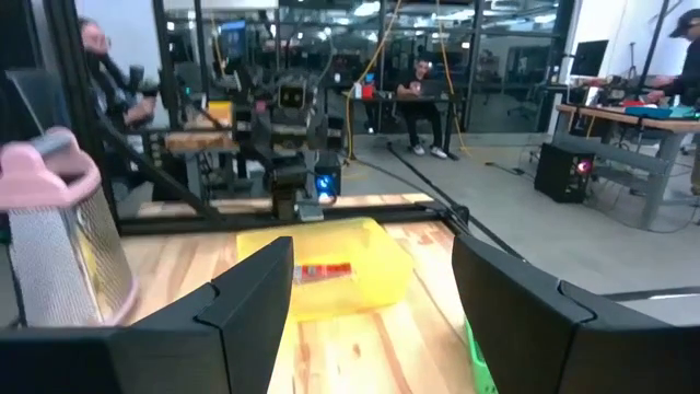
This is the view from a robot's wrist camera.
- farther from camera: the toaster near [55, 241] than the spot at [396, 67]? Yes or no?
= No.
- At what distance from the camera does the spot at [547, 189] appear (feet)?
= 11
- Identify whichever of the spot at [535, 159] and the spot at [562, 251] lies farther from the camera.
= spot at [535, 159]
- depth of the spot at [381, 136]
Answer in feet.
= 16
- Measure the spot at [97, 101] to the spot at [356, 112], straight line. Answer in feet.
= 14
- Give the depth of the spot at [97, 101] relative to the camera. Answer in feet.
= 2
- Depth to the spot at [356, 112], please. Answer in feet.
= 16
